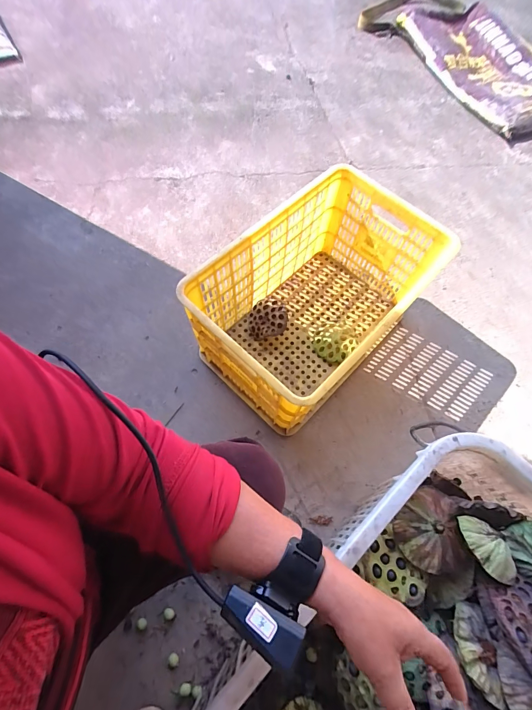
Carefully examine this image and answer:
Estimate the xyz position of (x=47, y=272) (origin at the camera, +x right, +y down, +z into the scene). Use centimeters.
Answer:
(-67.6, -25.4, 105.4)

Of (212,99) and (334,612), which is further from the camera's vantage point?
(212,99)

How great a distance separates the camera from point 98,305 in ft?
3.290

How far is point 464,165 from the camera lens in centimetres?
136.7

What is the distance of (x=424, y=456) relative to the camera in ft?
1.688

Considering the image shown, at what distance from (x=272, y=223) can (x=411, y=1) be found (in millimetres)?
2166

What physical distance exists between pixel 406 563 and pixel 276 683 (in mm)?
281

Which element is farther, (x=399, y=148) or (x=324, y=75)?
(x=324, y=75)

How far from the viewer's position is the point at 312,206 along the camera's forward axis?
2.956 ft

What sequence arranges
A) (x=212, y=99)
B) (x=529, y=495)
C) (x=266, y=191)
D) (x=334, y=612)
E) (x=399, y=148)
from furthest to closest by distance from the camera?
(x=212, y=99), (x=399, y=148), (x=266, y=191), (x=529, y=495), (x=334, y=612)

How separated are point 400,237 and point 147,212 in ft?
2.849

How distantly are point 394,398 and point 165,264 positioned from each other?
824 mm

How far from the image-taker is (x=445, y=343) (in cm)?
101.0

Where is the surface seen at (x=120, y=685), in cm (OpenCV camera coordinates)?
(-28.8, 65.5, 67.8)

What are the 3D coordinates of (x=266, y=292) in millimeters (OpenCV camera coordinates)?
(1, -184, 1015)

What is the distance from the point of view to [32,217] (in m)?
1.189

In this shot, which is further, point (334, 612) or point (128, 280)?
point (128, 280)

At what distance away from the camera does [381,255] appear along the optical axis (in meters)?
0.964

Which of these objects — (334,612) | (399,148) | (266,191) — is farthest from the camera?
(399,148)

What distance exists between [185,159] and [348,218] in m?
0.818

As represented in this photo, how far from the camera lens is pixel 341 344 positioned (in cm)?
94.2

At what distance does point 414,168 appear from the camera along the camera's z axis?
1.356 m

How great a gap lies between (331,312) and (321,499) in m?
0.527
